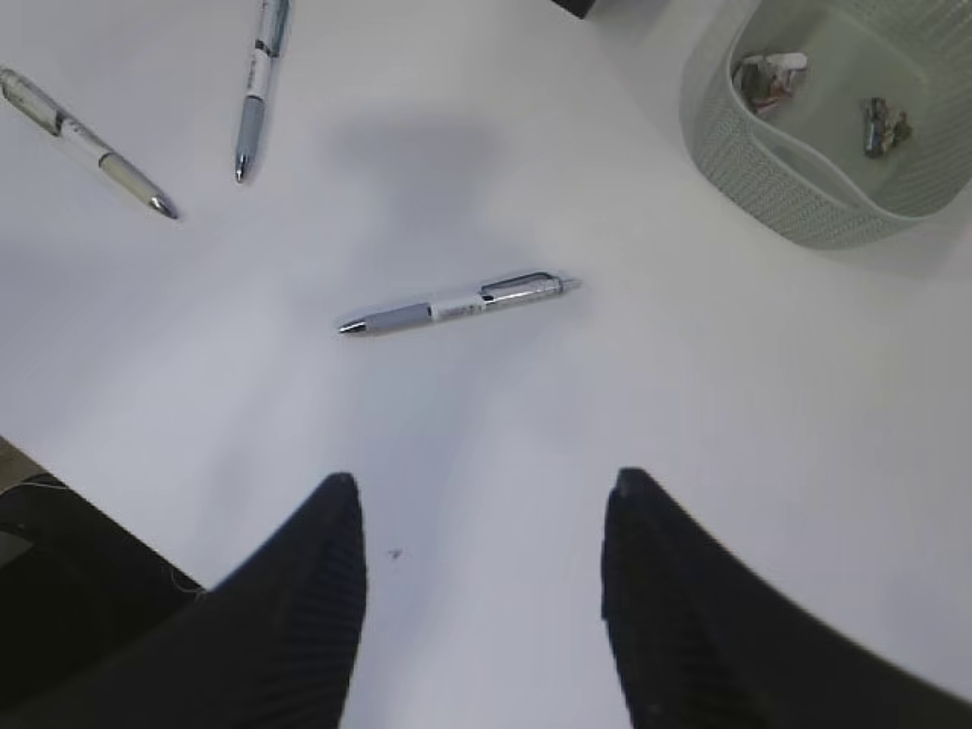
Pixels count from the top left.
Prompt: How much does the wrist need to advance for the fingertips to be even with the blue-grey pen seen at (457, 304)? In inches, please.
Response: Approx. 12.4 inches.

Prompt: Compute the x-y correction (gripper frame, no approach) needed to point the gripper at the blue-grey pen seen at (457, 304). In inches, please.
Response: 0.3 inches left / 3.7 inches down.

